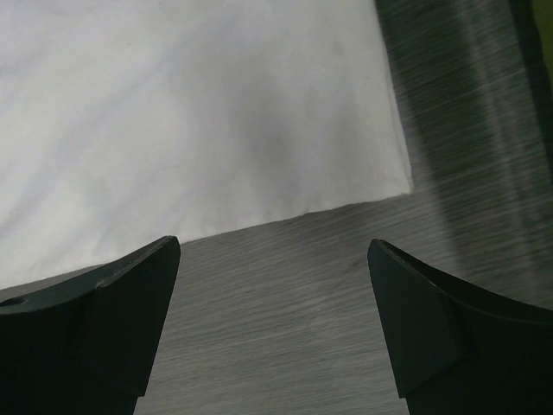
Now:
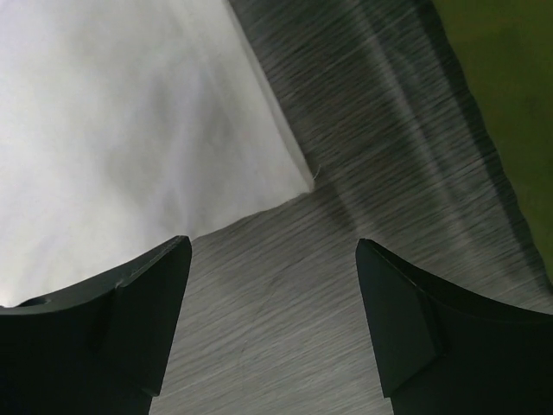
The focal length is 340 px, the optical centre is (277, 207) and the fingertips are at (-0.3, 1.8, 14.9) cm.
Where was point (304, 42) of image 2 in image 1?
[432, 79]
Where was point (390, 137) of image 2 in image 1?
[483, 164]
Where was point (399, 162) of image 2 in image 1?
[485, 186]
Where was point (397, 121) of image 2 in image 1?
[492, 152]
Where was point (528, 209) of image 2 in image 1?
out of view
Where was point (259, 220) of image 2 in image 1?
[362, 208]
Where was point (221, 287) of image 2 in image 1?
[312, 258]
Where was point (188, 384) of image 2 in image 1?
[258, 337]
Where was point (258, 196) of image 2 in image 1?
[366, 189]
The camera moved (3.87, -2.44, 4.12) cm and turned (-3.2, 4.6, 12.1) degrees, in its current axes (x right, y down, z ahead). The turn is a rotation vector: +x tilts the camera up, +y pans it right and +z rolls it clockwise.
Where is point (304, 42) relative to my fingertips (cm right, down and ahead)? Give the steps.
Match in image 1: (432, 79)
Lens distortion: small
Without the rotation = (432, 79) rotated by (3.2, -4.6, -12.1) degrees = (372, 34)
Disparity in x = 372 - 304 = 68 px
Pixels from centre = 372 - 277 = 95 px
Depth = (focal length × move right - pixels from centre × move ahead) / disparity = (340 × 3.87 - 95 × 4.12) / 68 = (1315.8 - 391.4) / 68 = 924.4 / 68 = 13.6 cm
Right of the camera = (x - centre x) × depth / focal length = (304 - 277) × 13.6 / 340 = 1.1 cm
Down from the camera = (y - centre y) × depth / focal length = (42 - 207) × 13.6 / 340 = -6.6 cm
From the fingertips = (right, down, depth) - fingertips = (1.1, -6.6, 13.6) - (-0.3, 1.8, 14.9) = (1.4, -8.4, -1.3) cm
Between the fingers? no
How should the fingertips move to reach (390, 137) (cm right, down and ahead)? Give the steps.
Match in image 1: (483, 164)
Lens distortion: small
Without the rotation = (483, 164) rotated by (3.2, -4.6, -12.1) degrees = (435, 109)
Disparity in x = 435 - 390 = 45 px
Pixels from centre = 435 - 277 = 158 px
Depth = (focal length × move right - pixels from centre × move ahead) / disparity = (340 × 3.87 - 158 × 4.12) / 45 = (1315.8 - 650.96) / 45 = 664.84 / 45 = 14.8 cm
Right of the camera = (x - centre x) × depth / focal length = (390 - 277) × 14.8 / 340 = 4.9 cm
Down from the camera = (y - centre y) × depth / focal length = (137 - 207) × 14.8 / 340 = -3.0 cm
From the fingertips = (right, down, depth) - fingertips = (4.9, -3.0, 14.8) - (-0.3, 1.8, 14.9) = (5.2, -4.8, -0.1) cm
Between the fingers? no
